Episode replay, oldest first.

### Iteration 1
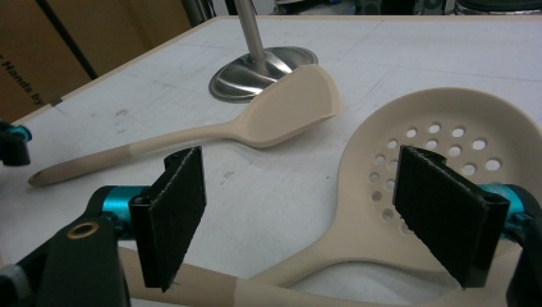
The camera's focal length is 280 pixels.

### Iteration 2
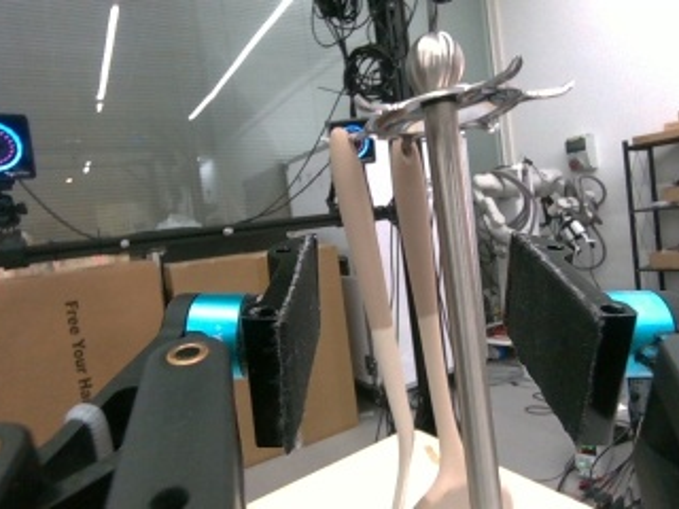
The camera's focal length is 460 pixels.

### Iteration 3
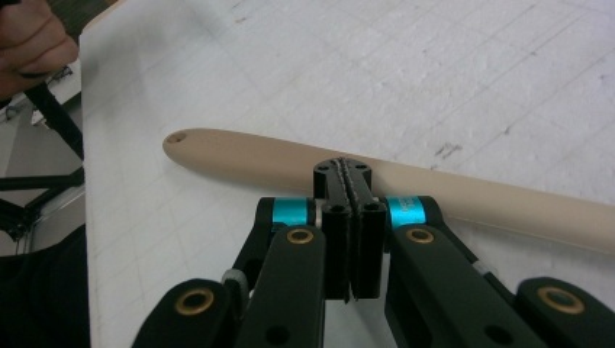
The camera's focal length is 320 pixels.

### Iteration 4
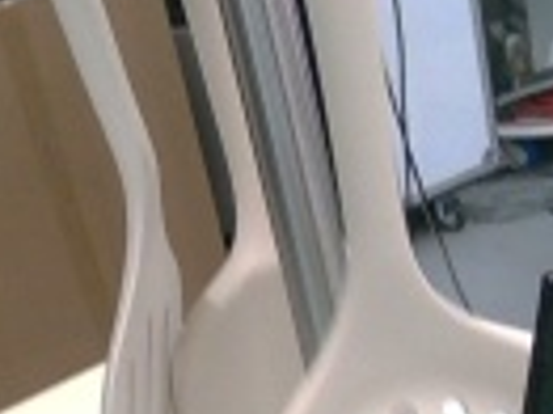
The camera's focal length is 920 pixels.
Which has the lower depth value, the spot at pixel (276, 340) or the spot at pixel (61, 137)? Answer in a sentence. Between the spot at pixel (276, 340) and the spot at pixel (61, 137), the one closer to the camera is the spot at pixel (276, 340).
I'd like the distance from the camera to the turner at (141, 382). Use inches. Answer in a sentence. In this image, the depth of the turner at (141, 382) is roughly 10.8 inches.
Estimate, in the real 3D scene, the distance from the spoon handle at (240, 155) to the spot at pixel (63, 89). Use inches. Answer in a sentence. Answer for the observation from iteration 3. The distance from the spoon handle at (240, 155) to the spot at pixel (63, 89) is 86.8 inches.
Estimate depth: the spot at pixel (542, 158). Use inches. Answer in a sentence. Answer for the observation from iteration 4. The camera sees the spot at pixel (542, 158) at a depth of 115.2 inches.
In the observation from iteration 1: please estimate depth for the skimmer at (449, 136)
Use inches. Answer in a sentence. Seen from the camera, the skimmer at (449, 136) lies at a depth of 5.9 inches.
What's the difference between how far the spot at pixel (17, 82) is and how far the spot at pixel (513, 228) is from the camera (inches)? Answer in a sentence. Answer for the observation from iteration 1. With the spot at pixel (513, 228) set to zero depth, the spot at pixel (17, 82) sits at 55.6 inches.
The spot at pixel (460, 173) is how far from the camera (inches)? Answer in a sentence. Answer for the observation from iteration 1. The spot at pixel (460, 173) lies at roughly 5.5 inches from the camera.
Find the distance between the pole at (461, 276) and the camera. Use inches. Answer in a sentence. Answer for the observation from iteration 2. Relative to the camera, the pole at (461, 276) sits at a depth of 9.5 inches.
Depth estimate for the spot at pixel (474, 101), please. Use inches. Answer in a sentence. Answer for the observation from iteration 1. The spot at pixel (474, 101) has a depth from the camera of 5.6 inches.
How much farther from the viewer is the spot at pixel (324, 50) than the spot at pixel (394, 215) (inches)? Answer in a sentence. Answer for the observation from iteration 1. From the camera, the spot at pixel (324, 50) is more distant than the spot at pixel (394, 215) by 8.8 inches.
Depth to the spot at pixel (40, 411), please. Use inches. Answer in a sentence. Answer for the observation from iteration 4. The spot at pixel (40, 411) is at a depth of 24.6 inches.
